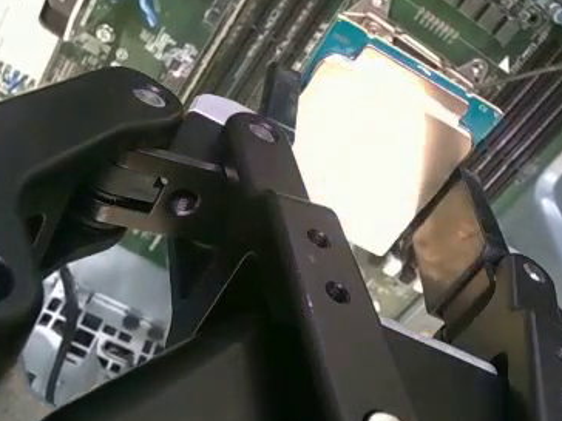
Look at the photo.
> Compute the depth of the cpu @ (374, 147) in camera coordinates. Reply in plain English.
The cpu @ (374, 147) sits about 14.0cm away.
> Compute the depth of point (476, 10) in camera coordinates. Reply in plain English.
Around 25.0cm.
> Estimate the distance that separates the cpu @ (374, 147) and point (476, 10). Reply in plain English.
Estimated: 14.5cm.
> Given point (141, 62) and point (337, 90), return the one farther from the camera. Reply in plain English.
Point (141, 62) is the farther one.
> Let me check the distance from point (141, 62) to point (371, 313). Reply in plain English.
They're about 23.5cm apart.
